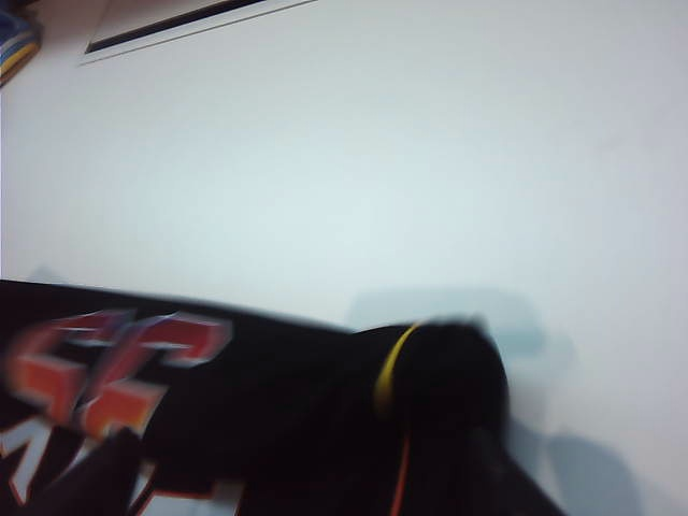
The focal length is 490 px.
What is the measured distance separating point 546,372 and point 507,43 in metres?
0.175

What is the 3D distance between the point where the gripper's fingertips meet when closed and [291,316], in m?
0.173

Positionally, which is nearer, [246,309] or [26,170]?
[246,309]

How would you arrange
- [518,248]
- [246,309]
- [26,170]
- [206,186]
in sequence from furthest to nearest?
1. [26,170]
2. [206,186]
3. [246,309]
4. [518,248]

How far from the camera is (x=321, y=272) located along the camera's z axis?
269 mm

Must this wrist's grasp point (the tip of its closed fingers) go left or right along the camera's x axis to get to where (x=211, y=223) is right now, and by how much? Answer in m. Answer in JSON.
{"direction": "left", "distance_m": 0.085}

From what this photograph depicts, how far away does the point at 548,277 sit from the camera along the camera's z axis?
20.8cm

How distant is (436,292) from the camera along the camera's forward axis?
231 millimetres

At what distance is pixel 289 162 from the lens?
1.035 ft

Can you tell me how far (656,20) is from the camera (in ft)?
0.742

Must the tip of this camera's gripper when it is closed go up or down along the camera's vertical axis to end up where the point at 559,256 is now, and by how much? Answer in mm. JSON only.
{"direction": "up", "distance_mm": 37}

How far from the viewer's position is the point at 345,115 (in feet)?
1.004

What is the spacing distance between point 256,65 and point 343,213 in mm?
171

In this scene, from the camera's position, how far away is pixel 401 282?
9.53 inches

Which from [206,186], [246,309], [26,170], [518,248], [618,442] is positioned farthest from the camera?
[26,170]

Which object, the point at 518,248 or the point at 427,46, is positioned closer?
the point at 518,248

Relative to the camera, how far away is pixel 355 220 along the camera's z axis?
0.888 feet

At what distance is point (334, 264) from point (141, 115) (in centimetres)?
27.6

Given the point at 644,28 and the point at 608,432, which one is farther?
the point at 644,28

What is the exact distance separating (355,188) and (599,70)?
0.437 feet

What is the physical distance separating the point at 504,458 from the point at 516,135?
7.44 inches

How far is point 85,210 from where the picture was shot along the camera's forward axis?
421 millimetres

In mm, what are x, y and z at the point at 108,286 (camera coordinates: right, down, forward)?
(-178, 22, 361)

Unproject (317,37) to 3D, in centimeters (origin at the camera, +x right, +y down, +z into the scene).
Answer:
(-2.3, -15.6, 35.0)

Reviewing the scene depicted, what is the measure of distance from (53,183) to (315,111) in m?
0.303

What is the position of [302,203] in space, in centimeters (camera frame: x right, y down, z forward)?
(-2.9, -3.2, 29.6)

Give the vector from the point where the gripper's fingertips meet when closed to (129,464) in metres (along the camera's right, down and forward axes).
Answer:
(-0.033, 0.003, -0.002)
